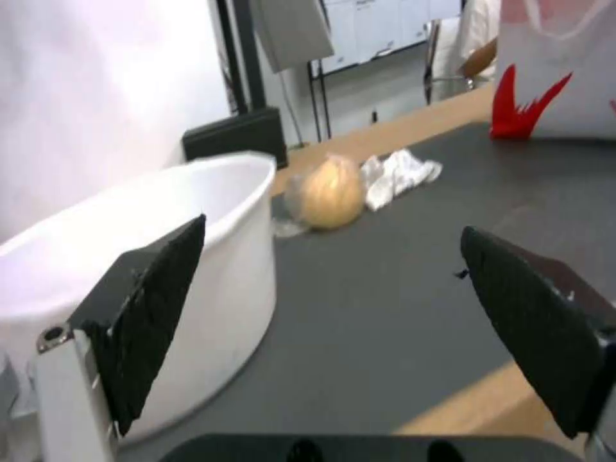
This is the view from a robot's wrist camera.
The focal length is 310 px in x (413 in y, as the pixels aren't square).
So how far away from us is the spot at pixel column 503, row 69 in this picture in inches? approx. 18.2 inches
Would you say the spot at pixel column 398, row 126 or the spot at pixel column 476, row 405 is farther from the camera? the spot at pixel column 398, row 126
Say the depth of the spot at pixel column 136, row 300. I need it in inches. approx. 3.2 inches
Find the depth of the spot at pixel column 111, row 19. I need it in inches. approx. 24.5 inches
